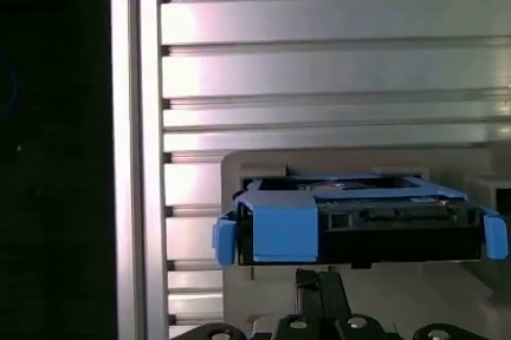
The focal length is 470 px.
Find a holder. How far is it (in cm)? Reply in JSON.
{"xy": [380, 307], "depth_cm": 31.9}
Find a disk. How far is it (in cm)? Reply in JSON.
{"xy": [355, 220], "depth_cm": 19.2}
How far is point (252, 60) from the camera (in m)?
0.35
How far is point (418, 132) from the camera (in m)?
0.35
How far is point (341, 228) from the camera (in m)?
0.19
